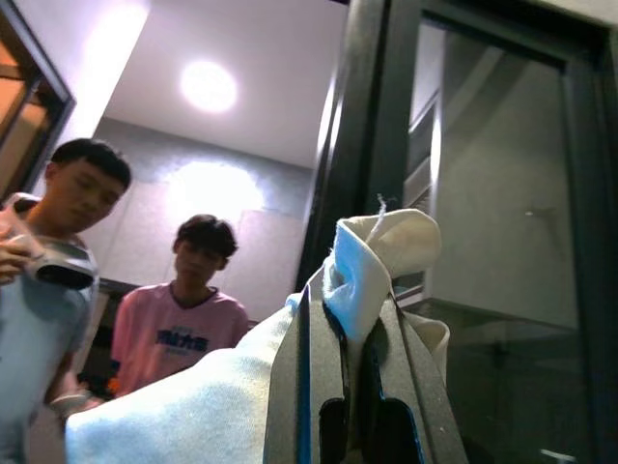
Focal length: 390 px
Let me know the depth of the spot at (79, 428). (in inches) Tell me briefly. The camera sees the spot at (79, 428) at a depth of 3.9in.
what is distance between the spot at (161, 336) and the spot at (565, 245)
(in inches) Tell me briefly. The spot at (565, 245) lies at a distance from the spot at (161, 336) of about 43.6in.
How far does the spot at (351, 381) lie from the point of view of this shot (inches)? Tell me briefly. The spot at (351, 381) is at a depth of 3.1in.
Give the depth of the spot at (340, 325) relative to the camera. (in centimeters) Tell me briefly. Seen from the camera, the spot at (340, 325) lies at a depth of 8.1cm.
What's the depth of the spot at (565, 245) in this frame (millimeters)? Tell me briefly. The spot at (565, 245) is at a depth of 868mm.
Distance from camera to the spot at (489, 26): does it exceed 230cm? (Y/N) N
